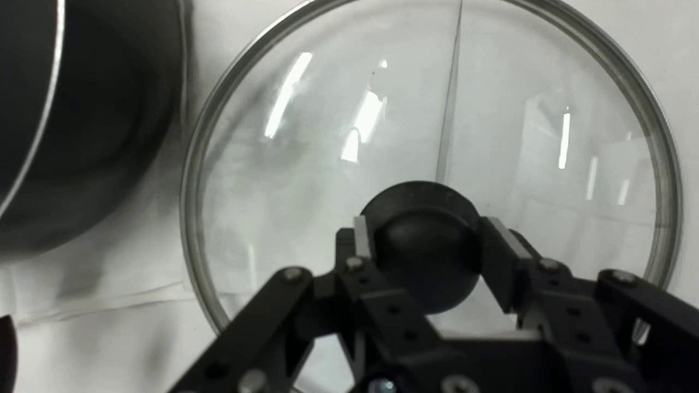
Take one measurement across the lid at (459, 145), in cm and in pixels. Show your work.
True span ≈ 23.3 cm
Edges: (184, 173), (667, 125)
Apparent span = √((667 − 184)² + (173 − 125)²) = 485 px
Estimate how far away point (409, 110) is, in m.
0.220
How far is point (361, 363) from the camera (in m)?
0.109
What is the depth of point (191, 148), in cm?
20.3
